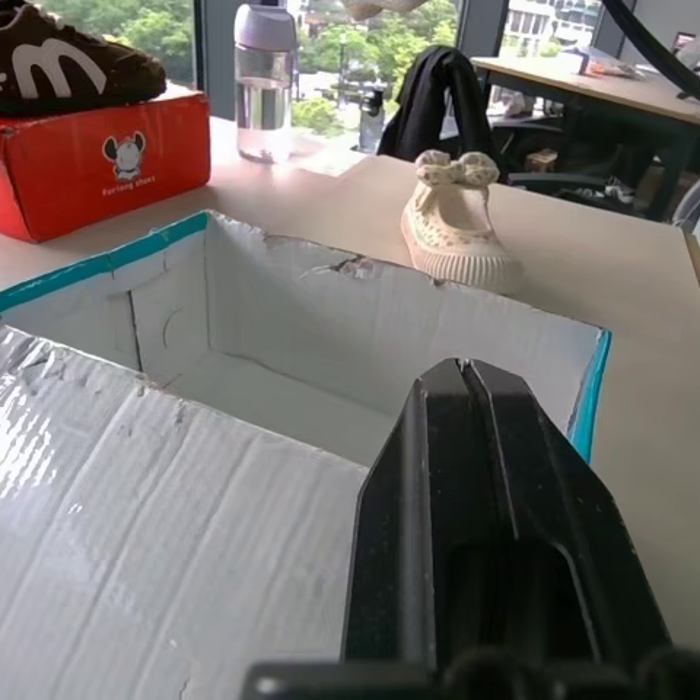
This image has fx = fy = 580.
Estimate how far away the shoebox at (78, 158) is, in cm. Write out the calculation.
Actual size ≈ 8.1 cm
Opposite edges: (75, 113), (84, 225)
Size in pixels = √((84 − 75)² + (225 − 113)²) = 112 px
Depth = focal length × actual size / size in pixels = 580 × 8.1 / 112 = 41.9 cm
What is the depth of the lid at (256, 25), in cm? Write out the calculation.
Actual size ≈ 6.2 cm
Opposite edges: (235, 25), (295, 25)
Size in pixels = 295 − 235 = 60 px
Depth = focal length × actual size / size in pixels = 580 × 6.2 / 60 = 59.9 cm
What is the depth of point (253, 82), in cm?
60.7
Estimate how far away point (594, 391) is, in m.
0.20
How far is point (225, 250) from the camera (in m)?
0.28
